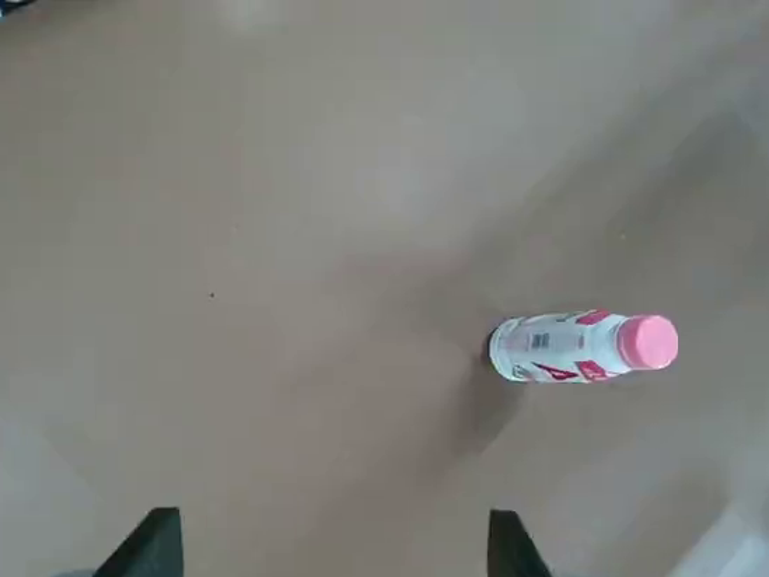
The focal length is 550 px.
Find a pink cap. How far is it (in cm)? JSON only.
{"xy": [649, 336], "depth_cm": 39.5}
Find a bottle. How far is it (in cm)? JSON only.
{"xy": [590, 346], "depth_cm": 43.3}
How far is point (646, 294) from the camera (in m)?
0.64
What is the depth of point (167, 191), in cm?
50.0
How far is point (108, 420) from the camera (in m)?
0.48
